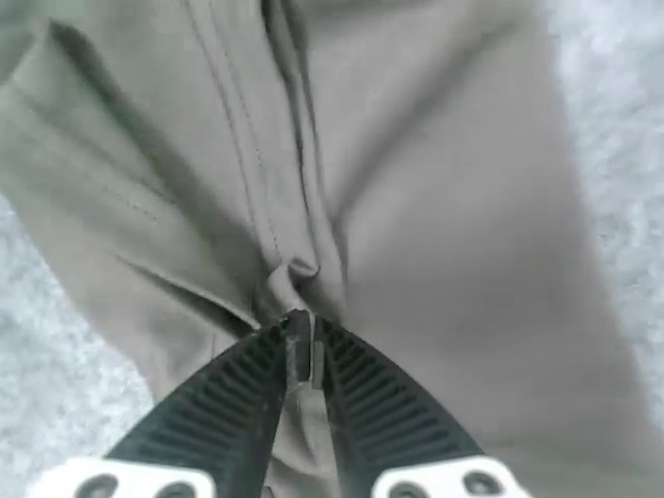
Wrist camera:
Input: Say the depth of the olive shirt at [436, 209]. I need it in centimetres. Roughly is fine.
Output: 13
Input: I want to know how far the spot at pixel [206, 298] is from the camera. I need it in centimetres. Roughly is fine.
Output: 14
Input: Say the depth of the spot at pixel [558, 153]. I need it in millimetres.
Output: 127
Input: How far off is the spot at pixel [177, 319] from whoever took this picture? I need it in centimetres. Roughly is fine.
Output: 15
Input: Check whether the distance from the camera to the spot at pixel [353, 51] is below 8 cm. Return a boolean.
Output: false
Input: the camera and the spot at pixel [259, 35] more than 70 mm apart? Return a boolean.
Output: true
